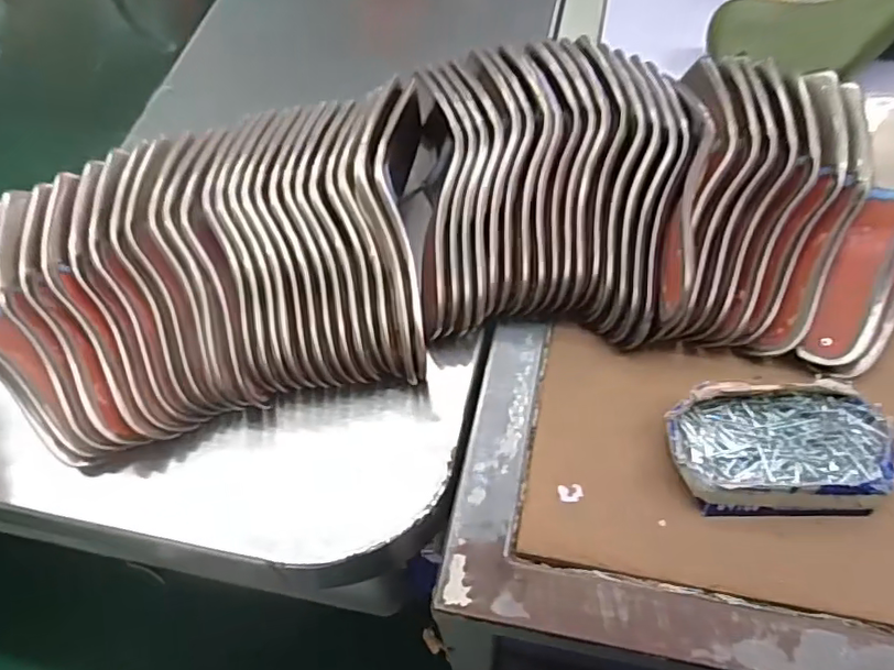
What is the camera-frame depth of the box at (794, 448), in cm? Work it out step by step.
Opposite edges: (668, 448), (893, 448)
Real size parallel to the image plane ~ 14.8 cm
Size in pixels = 893 - 668 = 225 px
Focal length ~ 630 px
Distance = focal length * real size / size in pixels = 630 * 14.8 / 225 = 41.4 cm
